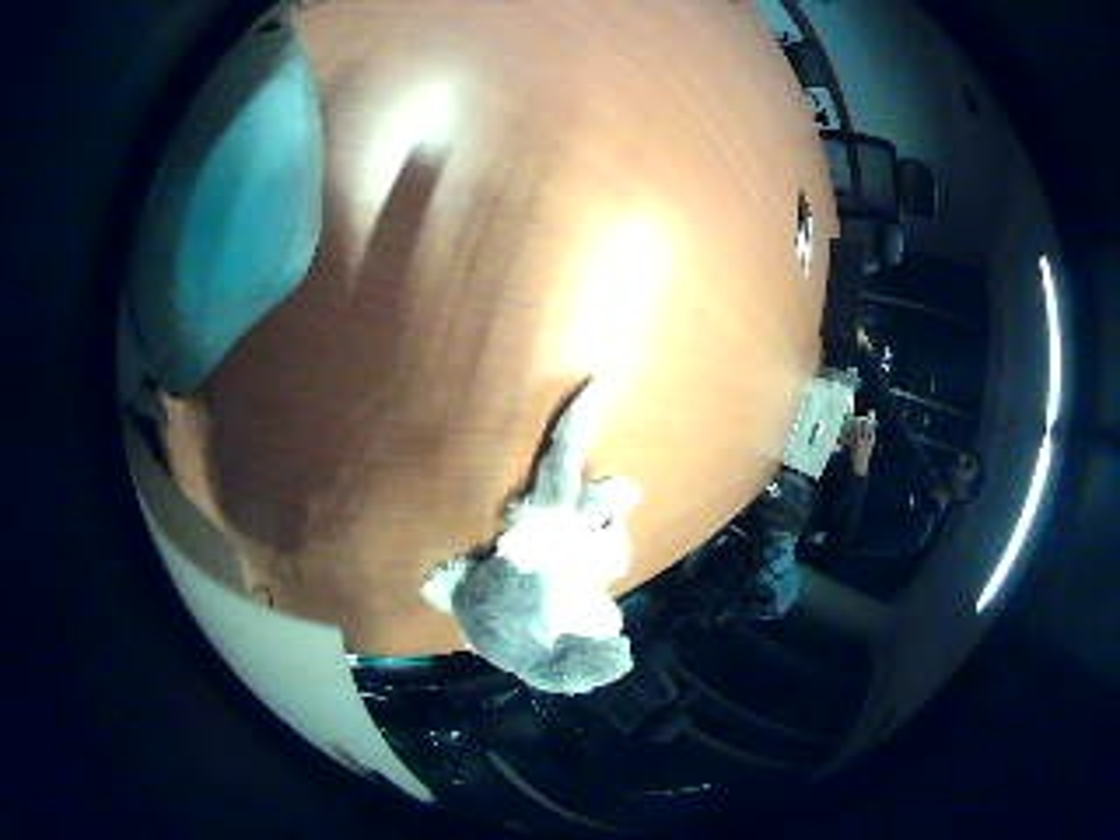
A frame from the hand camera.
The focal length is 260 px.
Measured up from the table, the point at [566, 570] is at fifty-seven millimetres.
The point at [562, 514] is thirty-nine millimetres above the table.
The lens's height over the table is one hundred twenty-six millimetres.
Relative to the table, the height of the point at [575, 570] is fifty-nine millimetres.
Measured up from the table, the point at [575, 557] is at fifty-five millimetres.
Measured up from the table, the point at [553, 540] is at forty-four millimetres.
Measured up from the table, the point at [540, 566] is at forty-eight millimetres.
